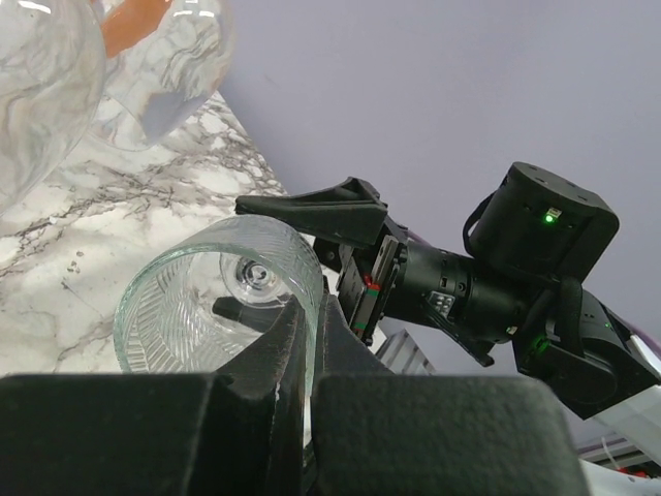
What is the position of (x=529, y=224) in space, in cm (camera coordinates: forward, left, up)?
(24.2, -11.7, 1.7)

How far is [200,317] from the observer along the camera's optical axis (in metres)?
0.185

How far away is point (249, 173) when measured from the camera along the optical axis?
24.68 inches

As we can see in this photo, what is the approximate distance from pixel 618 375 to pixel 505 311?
0.271 ft

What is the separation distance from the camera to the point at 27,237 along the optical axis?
1.078ft

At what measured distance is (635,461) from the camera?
562 millimetres

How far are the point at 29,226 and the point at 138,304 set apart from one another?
256 mm

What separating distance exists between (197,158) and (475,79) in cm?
39.8

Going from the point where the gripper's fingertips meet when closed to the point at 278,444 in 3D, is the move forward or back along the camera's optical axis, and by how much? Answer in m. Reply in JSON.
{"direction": "back", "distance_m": 0.085}

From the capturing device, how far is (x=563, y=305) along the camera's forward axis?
0.868ft

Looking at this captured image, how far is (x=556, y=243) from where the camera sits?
0.809ft

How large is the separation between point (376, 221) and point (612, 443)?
598 mm

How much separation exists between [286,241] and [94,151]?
35.6 cm

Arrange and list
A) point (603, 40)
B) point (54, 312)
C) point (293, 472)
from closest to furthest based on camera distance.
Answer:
point (293, 472), point (54, 312), point (603, 40)

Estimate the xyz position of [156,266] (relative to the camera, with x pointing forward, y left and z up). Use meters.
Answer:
(0.152, 0.067, -0.005)

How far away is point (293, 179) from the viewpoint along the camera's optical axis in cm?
71.4

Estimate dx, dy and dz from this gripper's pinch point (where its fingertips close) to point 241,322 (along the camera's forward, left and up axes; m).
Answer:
(0.050, 0.039, -0.016)

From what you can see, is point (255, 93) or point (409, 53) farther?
point (255, 93)

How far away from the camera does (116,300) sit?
35.7 centimetres

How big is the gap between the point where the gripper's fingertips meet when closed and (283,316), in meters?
0.031

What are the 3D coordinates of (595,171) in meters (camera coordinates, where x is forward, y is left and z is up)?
(0.524, -0.342, 0.107)

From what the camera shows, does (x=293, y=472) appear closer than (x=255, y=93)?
Yes

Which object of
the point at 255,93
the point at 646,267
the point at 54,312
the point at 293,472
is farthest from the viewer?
the point at 255,93

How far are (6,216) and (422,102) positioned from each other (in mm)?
517

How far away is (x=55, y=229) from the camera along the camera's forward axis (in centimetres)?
35.0

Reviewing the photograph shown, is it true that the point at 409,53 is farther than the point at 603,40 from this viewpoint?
Yes

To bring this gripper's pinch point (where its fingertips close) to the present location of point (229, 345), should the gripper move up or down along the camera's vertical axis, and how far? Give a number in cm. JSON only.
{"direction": "down", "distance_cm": 2.5}
